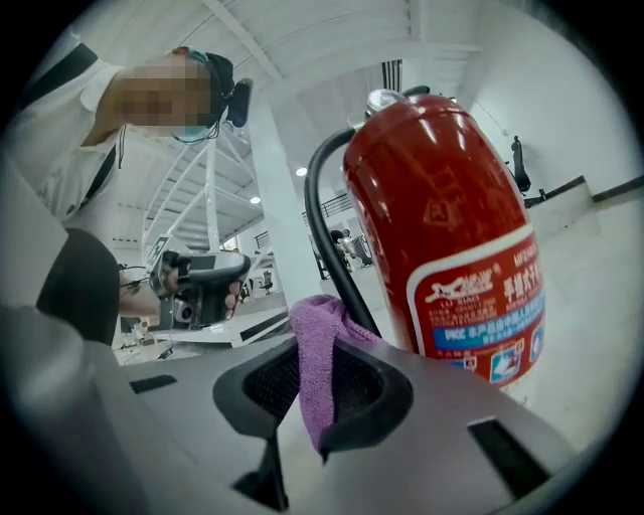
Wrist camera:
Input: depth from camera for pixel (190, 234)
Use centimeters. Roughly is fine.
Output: Around 109 cm.
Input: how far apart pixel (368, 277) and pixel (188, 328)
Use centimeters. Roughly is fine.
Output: The distance is about 95 cm.
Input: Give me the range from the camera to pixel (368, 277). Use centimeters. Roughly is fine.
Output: Somewhere near 97 cm.
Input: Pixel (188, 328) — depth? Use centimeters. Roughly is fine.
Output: About 17 cm.
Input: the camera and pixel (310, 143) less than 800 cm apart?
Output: yep
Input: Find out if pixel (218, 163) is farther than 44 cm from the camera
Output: yep
